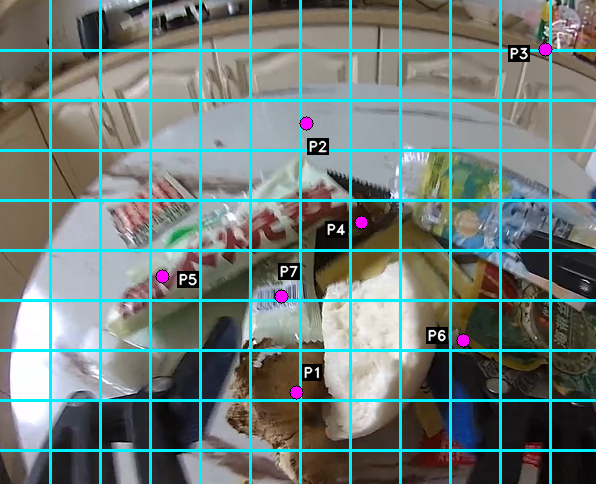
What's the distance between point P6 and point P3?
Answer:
0.830 meters
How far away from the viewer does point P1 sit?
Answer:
That's 0.112 meters.
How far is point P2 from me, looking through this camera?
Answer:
About 0.328 meters.
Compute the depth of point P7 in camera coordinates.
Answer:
0.157 meters, roughly.
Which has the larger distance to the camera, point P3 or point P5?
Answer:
Point P3 is farther.
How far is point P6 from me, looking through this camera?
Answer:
Maybe 0.135 meters.
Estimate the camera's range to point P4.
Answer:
Roughly 0.188 meters.
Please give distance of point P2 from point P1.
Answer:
Just about 0.290 meters.
